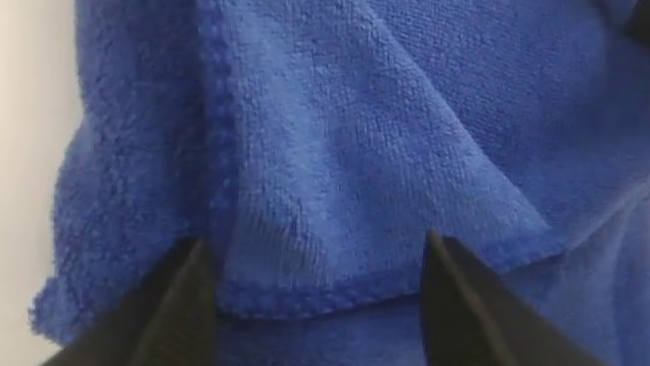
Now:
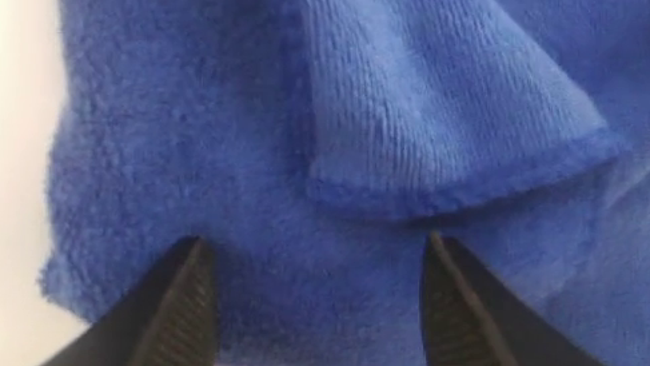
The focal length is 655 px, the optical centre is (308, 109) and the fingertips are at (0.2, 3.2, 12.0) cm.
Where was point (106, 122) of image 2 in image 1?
[112, 151]
